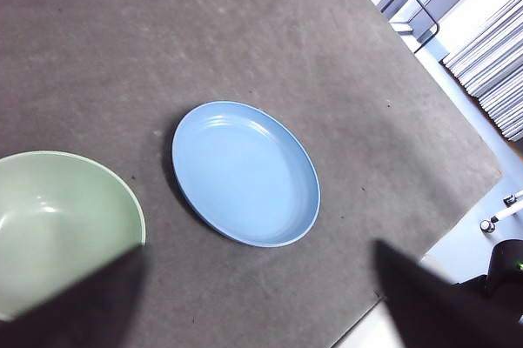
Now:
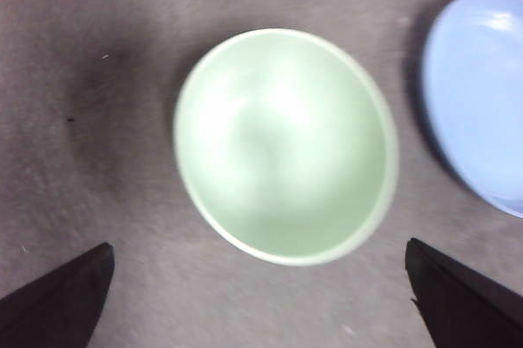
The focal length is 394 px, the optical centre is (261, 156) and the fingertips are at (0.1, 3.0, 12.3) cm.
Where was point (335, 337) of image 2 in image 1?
out of view
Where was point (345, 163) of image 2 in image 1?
[117, 242]
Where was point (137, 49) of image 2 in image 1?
out of view
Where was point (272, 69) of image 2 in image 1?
[42, 182]
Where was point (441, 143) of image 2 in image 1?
[198, 212]
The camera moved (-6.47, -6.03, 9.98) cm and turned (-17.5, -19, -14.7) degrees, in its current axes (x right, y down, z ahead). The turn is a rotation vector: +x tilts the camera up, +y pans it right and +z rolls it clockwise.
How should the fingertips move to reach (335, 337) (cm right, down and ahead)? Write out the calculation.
Same point in image 1: out of view, so can't triangulate
Depth ≈ 27.3 cm
Right of the camera = (x - centre x) * depth / focal length = (335 - 261) * 27.3 / 394 = 5.1 cm
Down from the camera = (y - centre y) * depth / focal length = (337 - 156) * 27.3 / 394 = 12.5 cm
From the fingertips = (right, down, depth) - fingertips = (5.1, 12.5, 27.3) - (0.1, 3.0, 12.3) = (5.0, 9.5, 15.0) cm
Would the fingertips close on that exact spot? no
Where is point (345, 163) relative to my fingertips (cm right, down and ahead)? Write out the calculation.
Same point in image 1: (117, 242)
Lens distortion: small
Corrected for the turn = (117, 242) rotated by (17.5, 19, 14.7) degrees = (253, 99)
Disparity in x = 253 - 345 = -92 px
Pixels from centre = 253 - 261 = -8 px
Depth = (focal length * move right - pixels from centre * move ahead) / disparity = (394 * (-6.47) - (-8) * 9.98) / (-92) = (-2549.18 - (-79.84)) / (-92) = -2469.34 / (-92) = 26.8 cm
Right of the camera = (x - centre x) * depth / focal length = (345 - 261) * 26.8 / 394 = 5.7 cm
Down from the camera = (y - centre y) * depth / focal length = (163 - 156) * 26.8 / 394 = 0.5 cm
From the fingertips = (right, down, depth) - fingertips = (5.7, 0.5, 26.8) - (0.1, 3.0, 12.3) = (5.6, -2.5, 14.5) cm
Would the fingertips close on that exact spot? no
